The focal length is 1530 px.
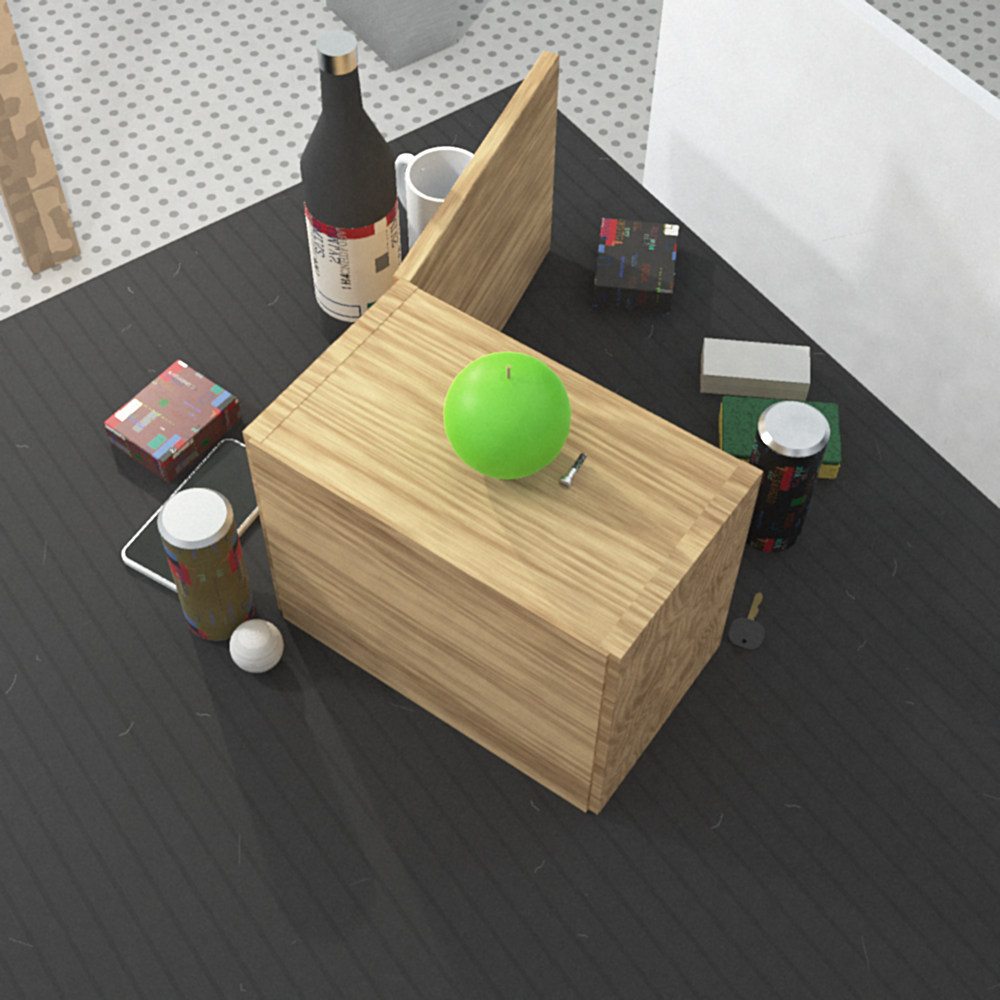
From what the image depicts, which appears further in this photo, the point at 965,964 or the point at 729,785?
the point at 729,785

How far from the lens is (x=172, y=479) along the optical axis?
49.71 inches

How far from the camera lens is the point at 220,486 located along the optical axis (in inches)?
49.25

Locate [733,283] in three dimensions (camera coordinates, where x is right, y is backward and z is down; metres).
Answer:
(0.214, -1.402, -0.198)

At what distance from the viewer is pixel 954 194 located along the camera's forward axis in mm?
1407

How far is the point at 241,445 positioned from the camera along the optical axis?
1.276 metres

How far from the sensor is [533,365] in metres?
0.955

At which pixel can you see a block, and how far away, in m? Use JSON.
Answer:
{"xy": [755, 369], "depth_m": 1.310}

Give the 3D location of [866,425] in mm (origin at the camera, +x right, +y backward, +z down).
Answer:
(313, -1306, -64)

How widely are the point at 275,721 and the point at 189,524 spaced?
0.167m

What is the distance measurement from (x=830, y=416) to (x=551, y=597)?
0.439 metres

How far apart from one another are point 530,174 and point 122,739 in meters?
0.563

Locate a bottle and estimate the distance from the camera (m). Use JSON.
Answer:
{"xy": [348, 194], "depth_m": 1.197}

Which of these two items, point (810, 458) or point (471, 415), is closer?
point (471, 415)

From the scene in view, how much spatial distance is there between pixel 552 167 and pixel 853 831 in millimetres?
617

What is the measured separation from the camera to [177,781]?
110.6 centimetres

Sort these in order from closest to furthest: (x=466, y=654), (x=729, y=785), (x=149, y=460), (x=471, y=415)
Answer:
(x=471, y=415) < (x=466, y=654) < (x=729, y=785) < (x=149, y=460)

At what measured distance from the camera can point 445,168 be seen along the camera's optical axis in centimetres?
136.8

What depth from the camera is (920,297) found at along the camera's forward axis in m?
1.517
